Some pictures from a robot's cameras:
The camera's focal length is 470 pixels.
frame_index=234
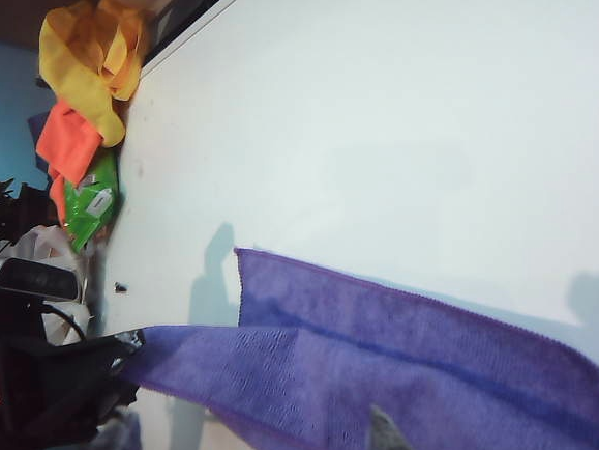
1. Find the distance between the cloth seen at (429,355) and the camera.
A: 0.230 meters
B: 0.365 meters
A
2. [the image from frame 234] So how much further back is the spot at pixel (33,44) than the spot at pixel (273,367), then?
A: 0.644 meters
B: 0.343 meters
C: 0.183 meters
A
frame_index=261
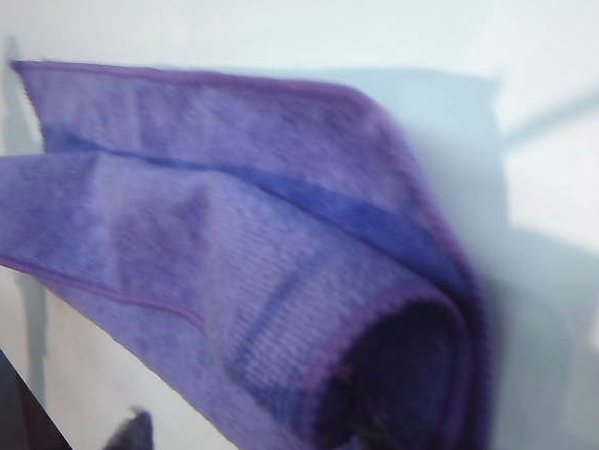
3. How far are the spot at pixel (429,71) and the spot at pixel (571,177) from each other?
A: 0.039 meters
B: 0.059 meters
A
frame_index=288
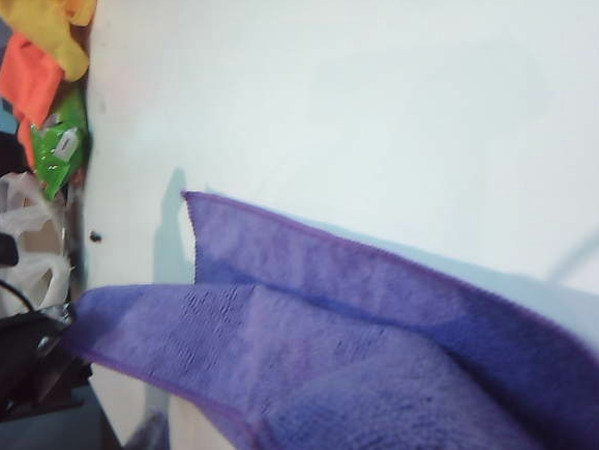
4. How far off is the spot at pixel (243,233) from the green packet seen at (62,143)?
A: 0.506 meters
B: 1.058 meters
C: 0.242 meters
A
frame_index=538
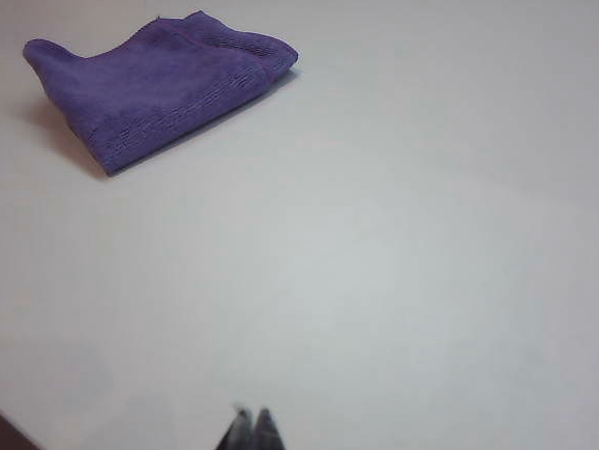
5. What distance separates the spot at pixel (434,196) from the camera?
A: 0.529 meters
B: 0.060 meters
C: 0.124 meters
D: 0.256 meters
D
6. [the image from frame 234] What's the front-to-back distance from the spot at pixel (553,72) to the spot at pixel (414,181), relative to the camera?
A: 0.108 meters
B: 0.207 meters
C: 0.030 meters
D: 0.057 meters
D
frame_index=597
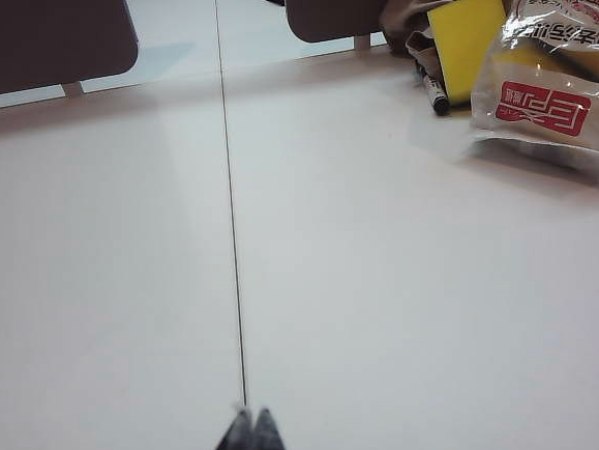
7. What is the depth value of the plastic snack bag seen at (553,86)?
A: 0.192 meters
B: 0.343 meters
B
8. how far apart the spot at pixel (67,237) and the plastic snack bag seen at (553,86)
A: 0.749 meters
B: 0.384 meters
B
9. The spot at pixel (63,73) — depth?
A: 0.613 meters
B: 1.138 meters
A
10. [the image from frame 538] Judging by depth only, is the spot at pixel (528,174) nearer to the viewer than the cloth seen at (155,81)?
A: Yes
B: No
A
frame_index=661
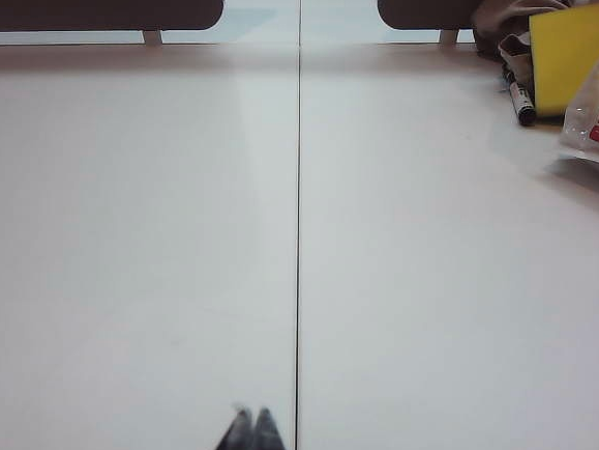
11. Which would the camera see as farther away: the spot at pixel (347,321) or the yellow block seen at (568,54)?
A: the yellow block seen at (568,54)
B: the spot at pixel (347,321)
A
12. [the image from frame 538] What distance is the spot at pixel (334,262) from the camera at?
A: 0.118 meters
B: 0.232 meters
B
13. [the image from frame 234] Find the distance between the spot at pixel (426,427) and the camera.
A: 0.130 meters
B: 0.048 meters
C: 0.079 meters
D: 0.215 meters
D
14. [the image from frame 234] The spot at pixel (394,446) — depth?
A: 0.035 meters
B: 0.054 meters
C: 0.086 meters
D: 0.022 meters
C
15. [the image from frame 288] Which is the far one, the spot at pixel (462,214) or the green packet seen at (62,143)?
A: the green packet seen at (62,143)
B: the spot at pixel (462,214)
A
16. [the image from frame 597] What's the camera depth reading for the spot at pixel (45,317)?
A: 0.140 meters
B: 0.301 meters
B
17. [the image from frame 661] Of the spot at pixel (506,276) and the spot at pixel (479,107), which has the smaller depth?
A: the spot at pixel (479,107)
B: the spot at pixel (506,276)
B
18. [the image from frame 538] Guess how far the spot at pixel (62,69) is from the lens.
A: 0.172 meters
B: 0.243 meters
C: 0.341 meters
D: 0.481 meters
C
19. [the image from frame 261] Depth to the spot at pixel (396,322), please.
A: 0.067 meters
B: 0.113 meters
B
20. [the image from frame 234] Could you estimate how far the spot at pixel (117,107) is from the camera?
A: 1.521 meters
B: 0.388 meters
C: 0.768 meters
C
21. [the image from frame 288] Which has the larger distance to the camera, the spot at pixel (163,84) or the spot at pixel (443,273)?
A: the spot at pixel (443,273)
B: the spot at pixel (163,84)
B
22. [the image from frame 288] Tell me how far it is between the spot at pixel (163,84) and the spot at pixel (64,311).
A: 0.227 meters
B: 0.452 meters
A
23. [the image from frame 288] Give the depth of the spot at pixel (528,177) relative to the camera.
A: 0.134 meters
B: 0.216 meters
A
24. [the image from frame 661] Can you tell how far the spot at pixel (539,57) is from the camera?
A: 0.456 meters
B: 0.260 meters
A
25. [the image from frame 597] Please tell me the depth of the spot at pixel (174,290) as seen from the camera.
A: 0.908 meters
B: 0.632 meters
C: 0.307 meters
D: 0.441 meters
C
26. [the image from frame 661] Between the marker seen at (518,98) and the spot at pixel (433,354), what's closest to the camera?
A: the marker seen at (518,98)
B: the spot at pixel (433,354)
B
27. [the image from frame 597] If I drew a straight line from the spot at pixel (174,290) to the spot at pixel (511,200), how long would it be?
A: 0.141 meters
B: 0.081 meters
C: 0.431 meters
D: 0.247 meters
D
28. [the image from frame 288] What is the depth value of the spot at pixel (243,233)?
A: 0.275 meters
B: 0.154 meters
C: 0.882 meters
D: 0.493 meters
A
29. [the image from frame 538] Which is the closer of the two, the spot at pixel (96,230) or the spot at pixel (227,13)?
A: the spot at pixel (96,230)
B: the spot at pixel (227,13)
A
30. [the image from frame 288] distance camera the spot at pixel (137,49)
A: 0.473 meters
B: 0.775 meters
A
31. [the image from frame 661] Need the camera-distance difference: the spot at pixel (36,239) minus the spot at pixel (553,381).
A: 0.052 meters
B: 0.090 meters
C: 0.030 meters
B
